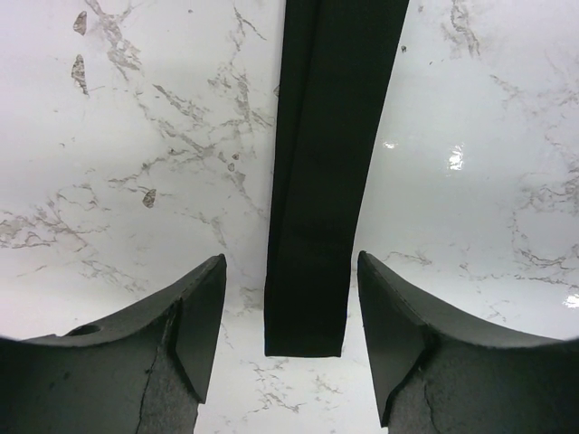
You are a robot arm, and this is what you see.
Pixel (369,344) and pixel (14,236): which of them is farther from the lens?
Pixel (14,236)
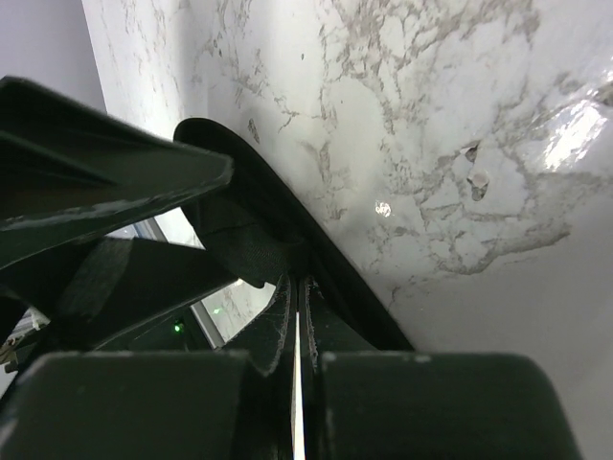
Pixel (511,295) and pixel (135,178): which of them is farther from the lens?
Pixel (135,178)
